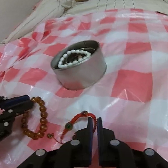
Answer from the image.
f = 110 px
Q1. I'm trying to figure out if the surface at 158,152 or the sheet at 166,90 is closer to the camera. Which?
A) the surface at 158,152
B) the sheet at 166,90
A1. A) the surface at 158,152

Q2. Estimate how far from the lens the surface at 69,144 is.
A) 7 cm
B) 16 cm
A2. A) 7 cm

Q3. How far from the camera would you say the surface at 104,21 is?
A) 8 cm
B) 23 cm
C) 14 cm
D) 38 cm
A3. D) 38 cm

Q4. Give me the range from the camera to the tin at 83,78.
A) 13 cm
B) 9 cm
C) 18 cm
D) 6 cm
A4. C) 18 cm

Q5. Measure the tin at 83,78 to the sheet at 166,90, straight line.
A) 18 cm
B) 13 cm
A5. B) 13 cm

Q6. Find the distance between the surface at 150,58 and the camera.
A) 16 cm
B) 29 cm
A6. A) 16 cm

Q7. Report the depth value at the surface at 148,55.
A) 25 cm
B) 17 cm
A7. B) 17 cm

